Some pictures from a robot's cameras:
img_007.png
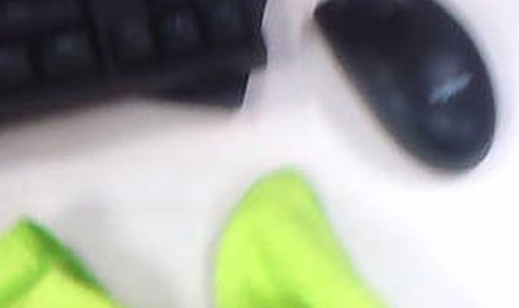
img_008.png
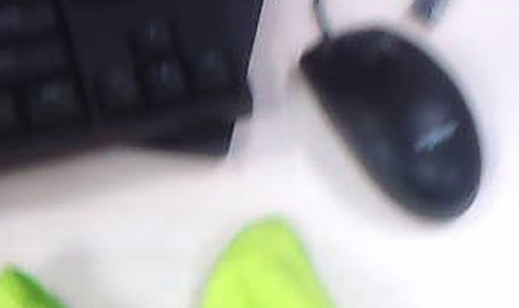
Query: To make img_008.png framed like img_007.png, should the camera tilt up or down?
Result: down
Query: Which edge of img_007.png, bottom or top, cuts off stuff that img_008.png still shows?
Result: top
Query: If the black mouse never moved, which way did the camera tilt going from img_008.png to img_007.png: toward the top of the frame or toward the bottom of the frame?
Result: toward the bottom of the frame
